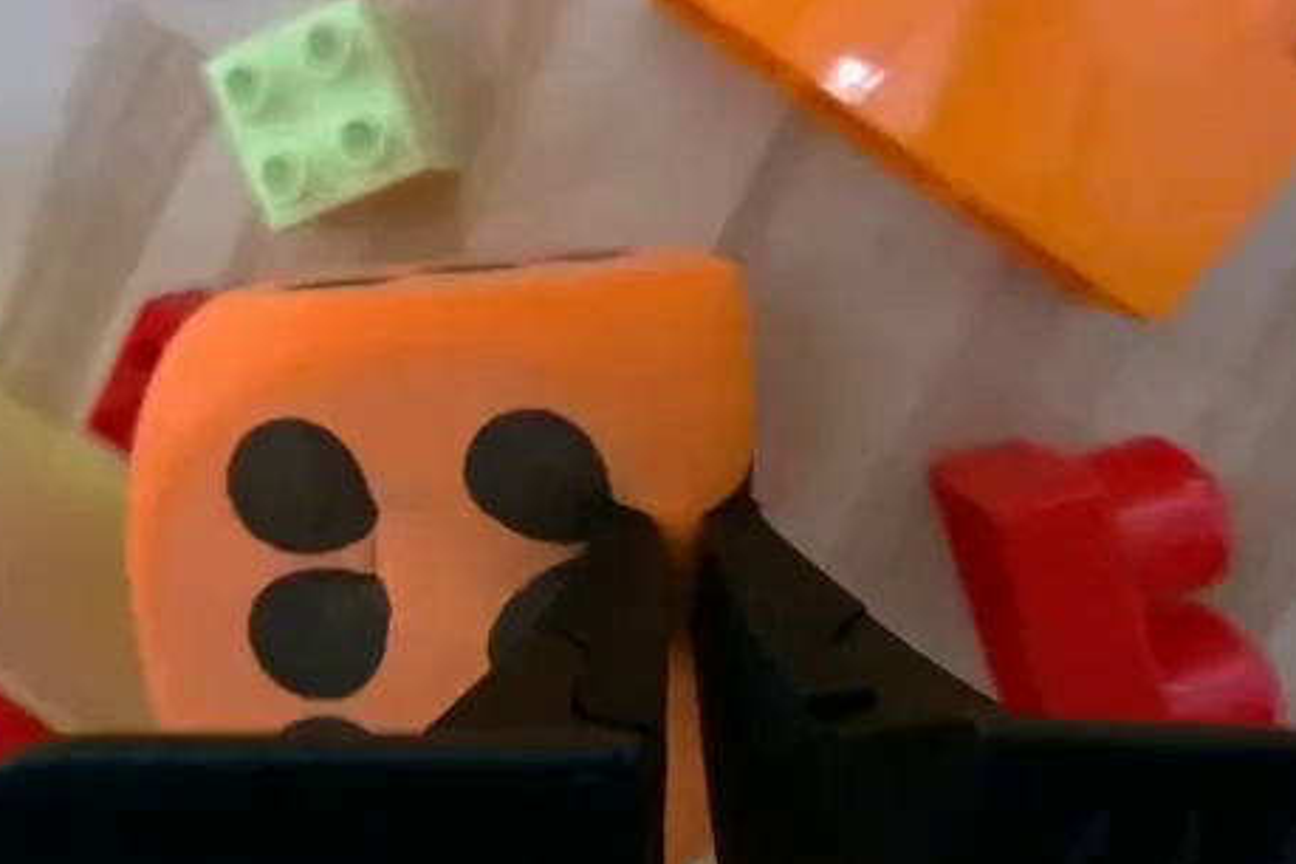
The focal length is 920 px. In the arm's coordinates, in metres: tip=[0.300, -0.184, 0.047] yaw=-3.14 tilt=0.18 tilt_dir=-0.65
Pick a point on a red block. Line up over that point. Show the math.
Red block: pixel (1091, 566)
Where the gripper would land: (680, 397)
Offset right in the picture ≈ 0.063 m
Offset up in the picture ≈ -0.015 m
Picture right, in the arm's axes = (cos(yaw), sin(yaw)) = (cos(-3.14), sin(-3.14)) = (-1.000, -0.002)
Picture up, in the arm's axes = (-sin(yaw), cos(yaw)) = (0.002, -1.000)
Move = offset right · picture right + offset up · picture up = 0.063 · (-1.000, -0.002) + (-0.015) · (0.002, -1.000) = (-0.063, 0.015) m
Goal = tip + move = (0.300, -0.184) + (-0.063, 0.015) = (0.237, -0.169) m
Distance to move = √((-0.063)² + 0.015²) = 0.065 m
Lined up before moving (within 0.02 m)? 0.065 ≥ 0.02, so no
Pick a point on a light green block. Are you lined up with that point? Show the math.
Light green block: pixel (320, 114)
Where the gripper would land: (680, 397)
Offset right in the picture ≈ -0.061 m
Offset up in the picture ≈ 0.052 m
Picture right, in the arm's axes = (cos(yaw), sin(yaw)) = (cos(-3.14), sin(-3.14)) = (-1.000, -0.002)
Picture up, in the arm's axes = (-sin(yaw), cos(yaw)) = (0.002, -1.000)
Move = offset right · picture right + offset up · picture up = -0.061 · (-1.000, -0.002) + 0.052 · (0.002, -1.000) = (0.061, -0.052) m
Goal = tip + move = (0.300, -0.184) + (0.061, -0.052) = (0.361, -0.236) m
Distance to move = √(0.061² + (-0.052)²) = 0.080 m
Lined up (within 0.02 m)? 0.080 ≥ 0.02, so no
